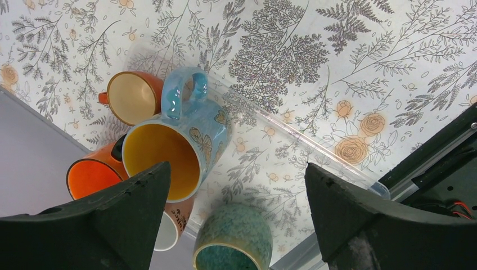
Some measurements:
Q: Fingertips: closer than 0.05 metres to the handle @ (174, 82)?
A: No.
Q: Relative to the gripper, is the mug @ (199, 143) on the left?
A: Yes.
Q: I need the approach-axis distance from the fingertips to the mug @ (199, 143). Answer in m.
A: About 0.057 metres.
